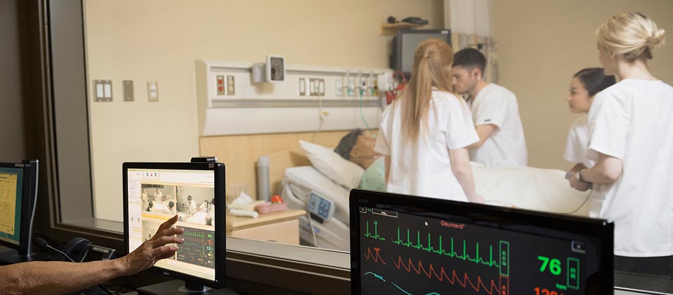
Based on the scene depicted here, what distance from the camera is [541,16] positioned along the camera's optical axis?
173 cm

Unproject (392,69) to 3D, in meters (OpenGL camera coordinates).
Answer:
(0.25, 0.35, -2.51)

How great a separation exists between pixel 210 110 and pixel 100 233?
3.92ft

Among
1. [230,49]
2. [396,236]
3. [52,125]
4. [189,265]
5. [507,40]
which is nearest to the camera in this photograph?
[396,236]

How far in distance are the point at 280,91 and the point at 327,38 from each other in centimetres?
43

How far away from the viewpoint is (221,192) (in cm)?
127

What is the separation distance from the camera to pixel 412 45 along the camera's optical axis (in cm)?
227

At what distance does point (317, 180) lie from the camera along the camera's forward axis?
10.2ft

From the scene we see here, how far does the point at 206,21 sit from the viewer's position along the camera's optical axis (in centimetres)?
311

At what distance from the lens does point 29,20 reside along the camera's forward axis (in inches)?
90.2

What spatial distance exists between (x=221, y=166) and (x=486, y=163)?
42.1 inches

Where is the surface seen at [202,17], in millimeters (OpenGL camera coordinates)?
(-728, 708, -3094)

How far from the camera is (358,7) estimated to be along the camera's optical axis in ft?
9.94

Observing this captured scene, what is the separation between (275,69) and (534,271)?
2731 mm

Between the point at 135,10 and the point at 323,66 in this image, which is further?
the point at 323,66

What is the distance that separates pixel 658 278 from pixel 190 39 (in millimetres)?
2455

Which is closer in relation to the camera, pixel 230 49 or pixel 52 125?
pixel 52 125

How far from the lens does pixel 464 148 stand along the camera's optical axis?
79.5 inches

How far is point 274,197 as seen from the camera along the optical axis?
309cm

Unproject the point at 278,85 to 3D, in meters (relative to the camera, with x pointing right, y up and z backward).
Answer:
(-0.34, 0.37, -3.38)

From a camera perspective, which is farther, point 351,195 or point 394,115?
point 394,115

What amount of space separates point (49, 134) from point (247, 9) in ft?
4.73

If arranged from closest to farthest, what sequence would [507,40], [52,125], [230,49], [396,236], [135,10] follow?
[396,236] → [507,40] → [52,125] → [135,10] → [230,49]
